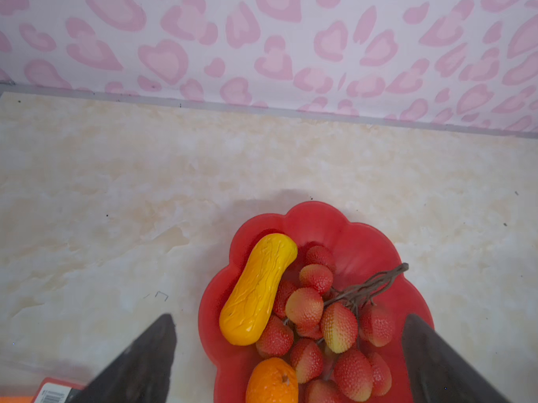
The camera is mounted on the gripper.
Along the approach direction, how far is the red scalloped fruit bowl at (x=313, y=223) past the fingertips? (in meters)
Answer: About 0.225 m
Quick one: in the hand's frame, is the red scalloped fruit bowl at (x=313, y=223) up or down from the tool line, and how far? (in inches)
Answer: 4.7 in down
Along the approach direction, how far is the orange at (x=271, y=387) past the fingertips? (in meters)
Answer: About 0.072 m
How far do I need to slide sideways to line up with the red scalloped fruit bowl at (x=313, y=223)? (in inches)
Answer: 1.5 in to the right
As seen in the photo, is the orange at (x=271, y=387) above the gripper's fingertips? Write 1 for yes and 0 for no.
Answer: 0
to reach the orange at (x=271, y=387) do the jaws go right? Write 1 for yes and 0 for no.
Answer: 0
